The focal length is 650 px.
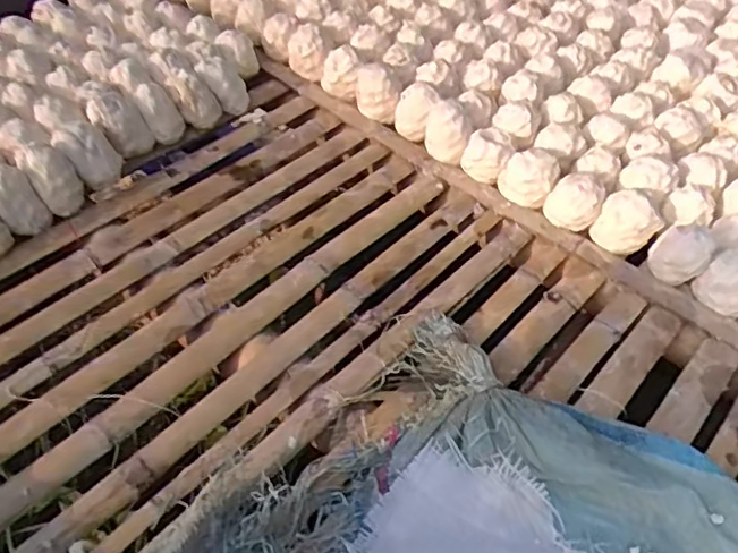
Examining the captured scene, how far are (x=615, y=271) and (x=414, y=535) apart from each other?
20.04 inches

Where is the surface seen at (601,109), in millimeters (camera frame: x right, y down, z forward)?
(407, -293, 1132)

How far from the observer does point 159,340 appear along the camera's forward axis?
2.570ft

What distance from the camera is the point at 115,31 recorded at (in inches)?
40.57

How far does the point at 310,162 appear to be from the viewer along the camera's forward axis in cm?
104.0

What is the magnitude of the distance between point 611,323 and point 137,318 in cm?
63.5

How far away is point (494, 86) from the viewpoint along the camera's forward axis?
113.2cm

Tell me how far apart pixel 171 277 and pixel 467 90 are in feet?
1.936

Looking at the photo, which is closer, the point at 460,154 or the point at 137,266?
the point at 137,266

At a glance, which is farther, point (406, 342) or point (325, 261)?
point (325, 261)

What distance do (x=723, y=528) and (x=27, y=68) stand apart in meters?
1.088

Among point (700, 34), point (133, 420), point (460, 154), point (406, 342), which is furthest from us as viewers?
point (700, 34)

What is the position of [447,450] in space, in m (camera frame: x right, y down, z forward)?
(0.087, 0.193, 0.718)

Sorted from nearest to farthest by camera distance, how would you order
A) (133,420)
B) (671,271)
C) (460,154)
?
(133,420) < (671,271) < (460,154)

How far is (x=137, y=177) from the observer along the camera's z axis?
980 millimetres

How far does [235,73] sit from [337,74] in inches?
6.75

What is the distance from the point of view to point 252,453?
0.704 m

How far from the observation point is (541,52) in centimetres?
119.1

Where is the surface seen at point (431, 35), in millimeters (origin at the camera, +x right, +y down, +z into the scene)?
(116, -448, 1202)

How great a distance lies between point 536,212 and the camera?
1.016 meters

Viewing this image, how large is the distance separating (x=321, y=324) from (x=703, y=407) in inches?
19.66

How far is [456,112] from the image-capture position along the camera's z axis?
1036 millimetres

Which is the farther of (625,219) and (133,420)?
(625,219)
